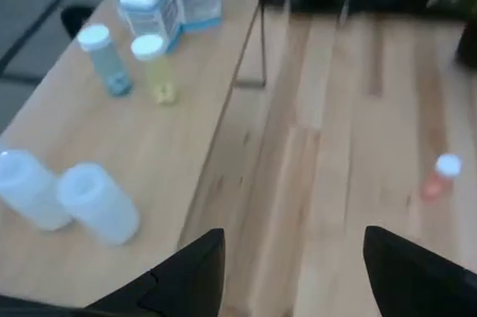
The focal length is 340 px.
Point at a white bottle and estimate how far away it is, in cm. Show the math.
Location: (18, 178)
Edge pixels: (14, 210), (48, 170)
Span in pixels = sqrt((48 - 14)^2 + (210 - 170)^2) = 52 px
Actual span: about 3.5 cm
Distance = focal length * actual span / span in pixels = 340 * 3.5 / 52 = 22.9 cm
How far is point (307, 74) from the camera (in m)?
0.56
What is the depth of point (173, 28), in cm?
35.7
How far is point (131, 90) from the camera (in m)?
0.34
